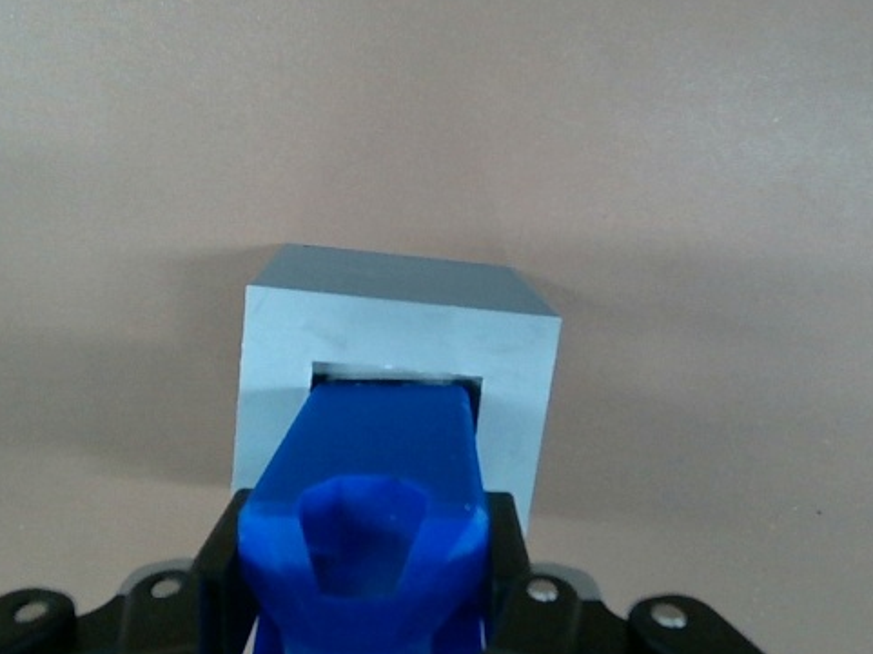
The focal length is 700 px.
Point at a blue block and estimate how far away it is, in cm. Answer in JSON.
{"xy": [365, 516], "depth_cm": 14.0}
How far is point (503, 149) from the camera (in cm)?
27.2
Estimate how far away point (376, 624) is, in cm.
11.9
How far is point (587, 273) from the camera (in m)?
0.284
